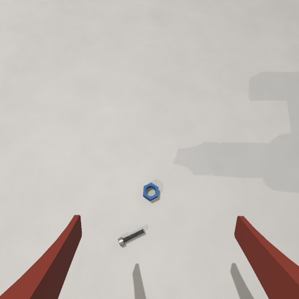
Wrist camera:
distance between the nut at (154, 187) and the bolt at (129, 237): 5.5 cm.
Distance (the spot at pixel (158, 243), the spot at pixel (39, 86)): 25.6 cm.
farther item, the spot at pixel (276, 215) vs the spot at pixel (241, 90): The spot at pixel (241, 90).
